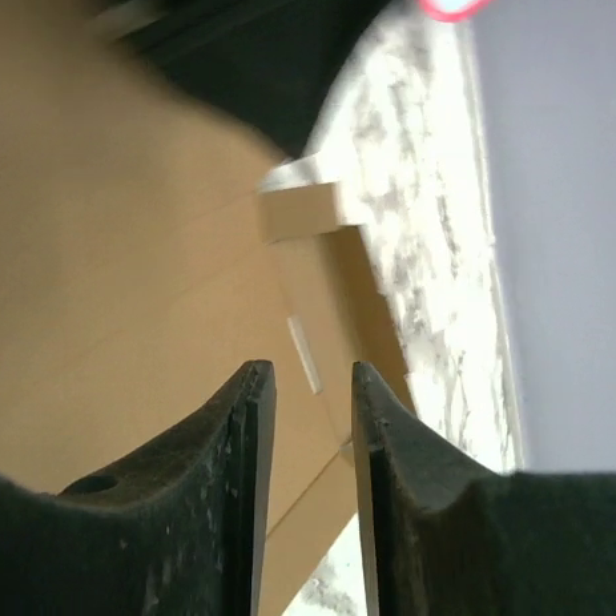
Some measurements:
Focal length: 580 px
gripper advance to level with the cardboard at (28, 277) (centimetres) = 6
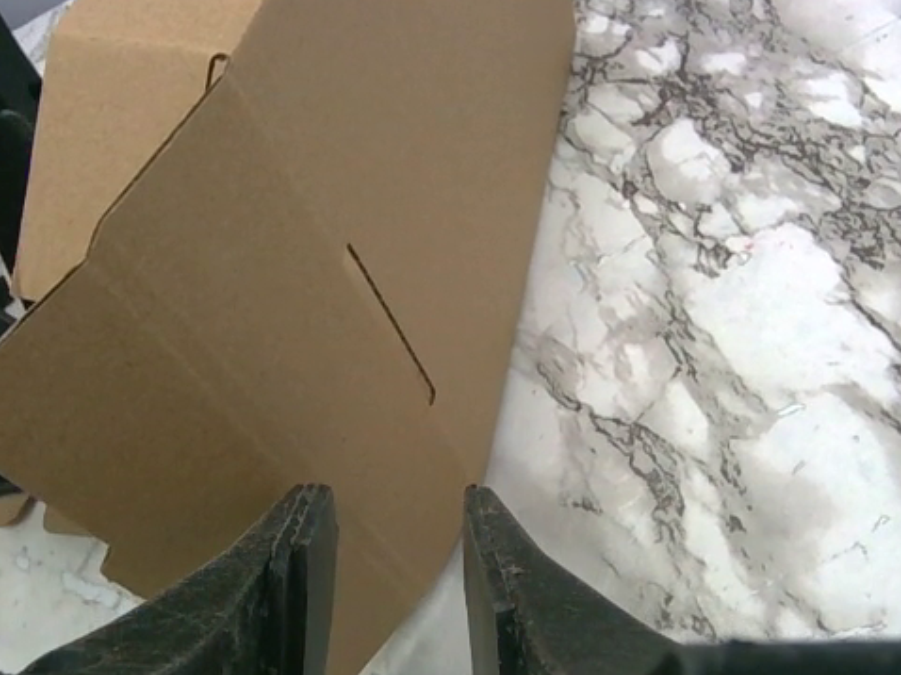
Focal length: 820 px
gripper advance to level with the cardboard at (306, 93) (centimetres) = 4
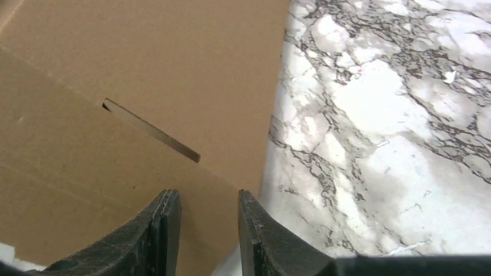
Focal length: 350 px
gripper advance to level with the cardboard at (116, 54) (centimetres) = 4
